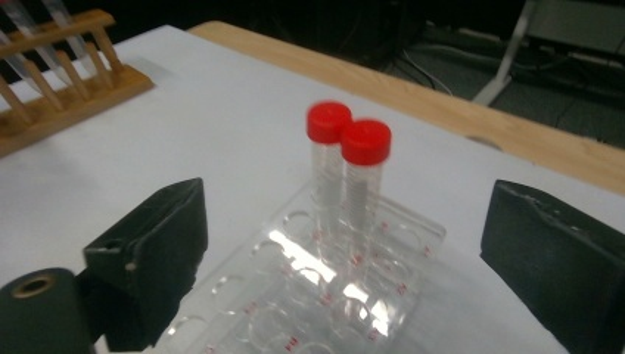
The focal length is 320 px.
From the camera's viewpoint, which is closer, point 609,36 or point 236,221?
point 236,221

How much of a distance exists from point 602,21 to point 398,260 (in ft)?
5.145

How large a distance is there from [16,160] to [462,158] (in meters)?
0.444

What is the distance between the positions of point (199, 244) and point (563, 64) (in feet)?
6.821

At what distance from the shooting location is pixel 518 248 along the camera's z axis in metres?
0.077

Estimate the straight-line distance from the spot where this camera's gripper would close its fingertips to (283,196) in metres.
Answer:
0.168

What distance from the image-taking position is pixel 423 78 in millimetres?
1583

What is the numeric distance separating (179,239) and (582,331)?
0.279ft

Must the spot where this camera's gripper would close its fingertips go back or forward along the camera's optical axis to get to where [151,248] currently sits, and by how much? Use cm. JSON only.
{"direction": "back", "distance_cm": 5.1}

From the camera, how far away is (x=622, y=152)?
32.2 cm

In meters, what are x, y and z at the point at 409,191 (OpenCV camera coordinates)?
(0.083, 0.012, 0.275)

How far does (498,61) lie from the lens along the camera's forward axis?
166.4 centimetres

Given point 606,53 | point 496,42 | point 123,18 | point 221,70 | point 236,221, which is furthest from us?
point 496,42

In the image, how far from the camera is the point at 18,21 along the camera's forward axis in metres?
0.328

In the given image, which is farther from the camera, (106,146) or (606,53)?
(606,53)

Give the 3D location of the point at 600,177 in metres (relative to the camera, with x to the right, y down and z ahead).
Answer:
(0.271, 0.001, 0.299)

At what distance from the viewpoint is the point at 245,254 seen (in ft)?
0.533

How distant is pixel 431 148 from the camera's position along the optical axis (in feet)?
1.022

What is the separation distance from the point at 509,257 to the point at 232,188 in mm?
240

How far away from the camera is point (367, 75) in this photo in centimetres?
45.2

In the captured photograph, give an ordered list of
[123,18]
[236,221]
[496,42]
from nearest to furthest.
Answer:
[236,221]
[123,18]
[496,42]

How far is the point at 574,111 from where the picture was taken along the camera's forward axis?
52.74 inches

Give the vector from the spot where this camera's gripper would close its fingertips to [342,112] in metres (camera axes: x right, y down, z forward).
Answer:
(0.005, -0.035, 0.030)

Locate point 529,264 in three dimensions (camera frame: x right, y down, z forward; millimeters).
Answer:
(51, 21, 74)

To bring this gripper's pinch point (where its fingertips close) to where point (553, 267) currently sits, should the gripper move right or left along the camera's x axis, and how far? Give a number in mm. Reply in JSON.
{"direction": "right", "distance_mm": 43}

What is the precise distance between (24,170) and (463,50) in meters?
1.936

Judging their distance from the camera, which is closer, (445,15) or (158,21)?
(158,21)
